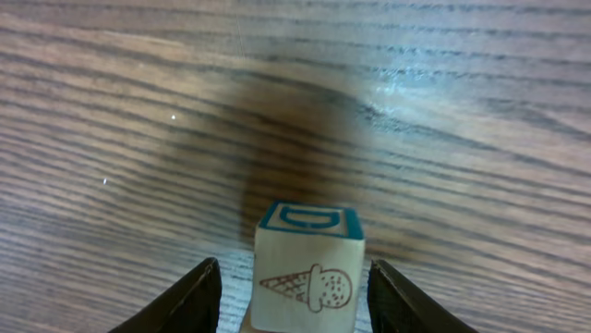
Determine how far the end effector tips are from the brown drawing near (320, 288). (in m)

0.018 meters.

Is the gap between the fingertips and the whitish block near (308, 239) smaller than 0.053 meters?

Yes.

